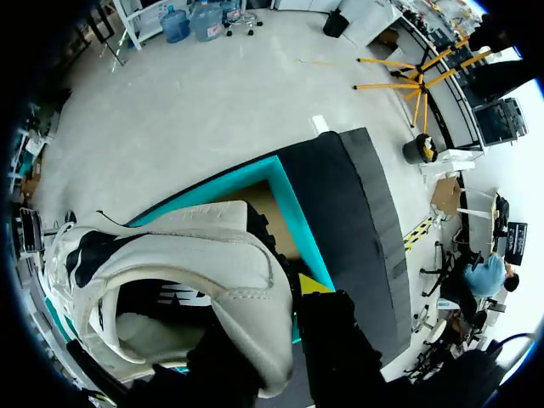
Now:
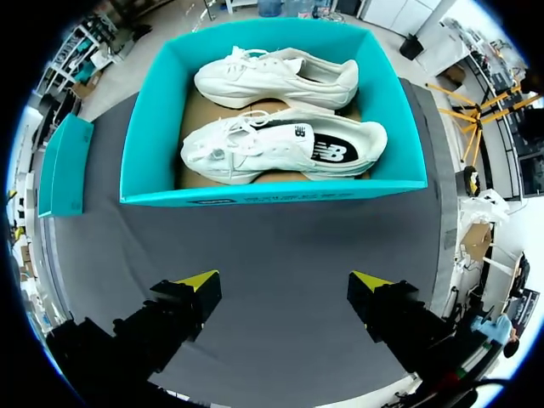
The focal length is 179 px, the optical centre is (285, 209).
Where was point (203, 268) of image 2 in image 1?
hidden
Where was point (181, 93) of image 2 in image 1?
hidden
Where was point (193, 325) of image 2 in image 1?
on the gripper
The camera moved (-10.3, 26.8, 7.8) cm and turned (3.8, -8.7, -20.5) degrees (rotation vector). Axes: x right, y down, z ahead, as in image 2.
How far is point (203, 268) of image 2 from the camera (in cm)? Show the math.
In image 1: hidden, so can't triangulate
Estimated depth ≈ 28.5 cm
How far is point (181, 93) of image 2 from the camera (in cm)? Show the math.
In image 1: hidden, so can't triangulate
Estimated depth ≈ 25.5 cm
